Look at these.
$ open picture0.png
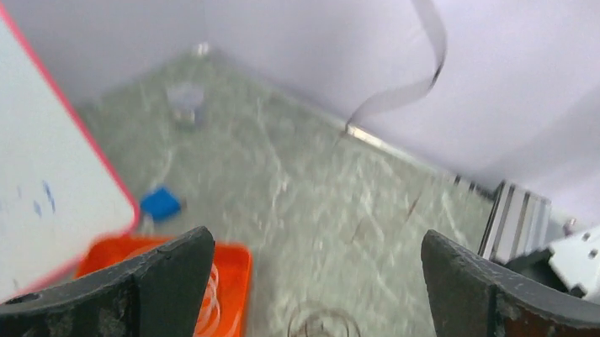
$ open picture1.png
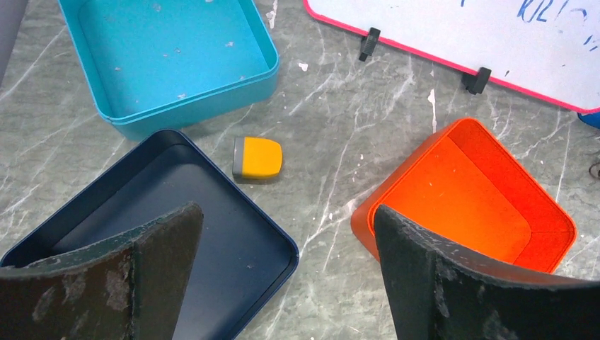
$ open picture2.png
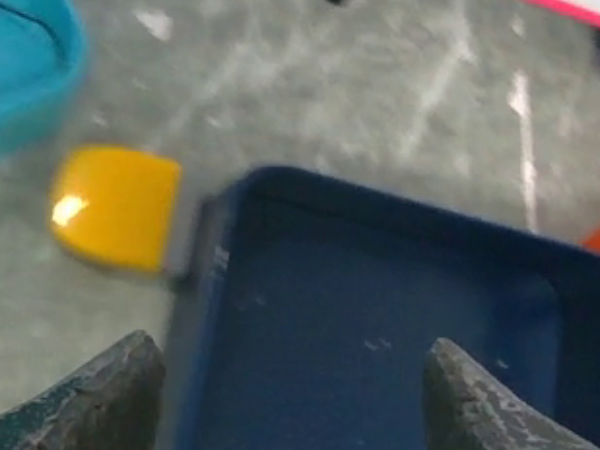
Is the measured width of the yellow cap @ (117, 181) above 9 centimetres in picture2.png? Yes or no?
no
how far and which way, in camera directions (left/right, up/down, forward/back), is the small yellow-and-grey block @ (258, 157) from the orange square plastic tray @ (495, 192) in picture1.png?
left 29.7 centimetres, up 4.2 centimetres, back 6.3 centimetres
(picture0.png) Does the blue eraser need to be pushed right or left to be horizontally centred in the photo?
right
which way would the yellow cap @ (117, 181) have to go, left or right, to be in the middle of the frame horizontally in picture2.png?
right
